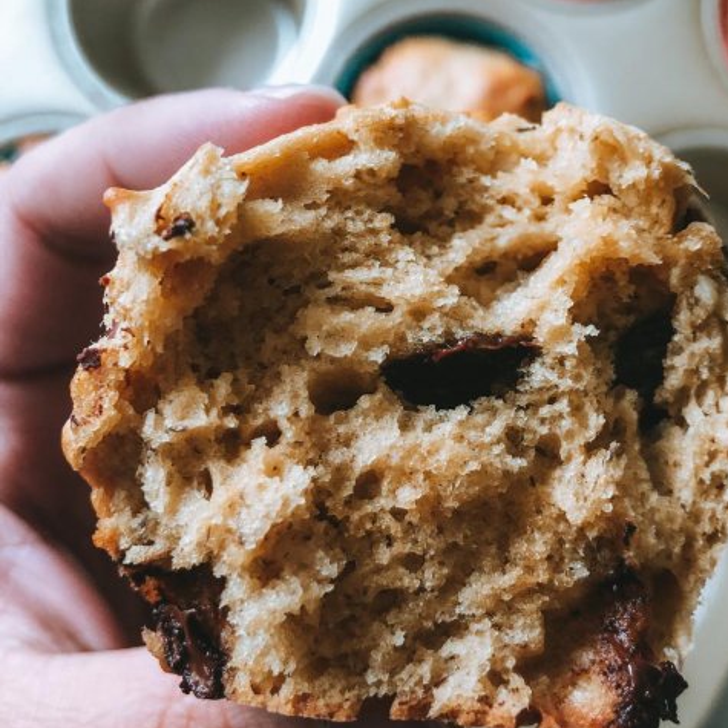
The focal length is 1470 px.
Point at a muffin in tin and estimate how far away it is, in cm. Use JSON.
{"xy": [452, 78], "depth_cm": 39.4}
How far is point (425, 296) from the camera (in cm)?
25.5
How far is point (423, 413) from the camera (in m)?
0.256
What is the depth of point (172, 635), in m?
0.248
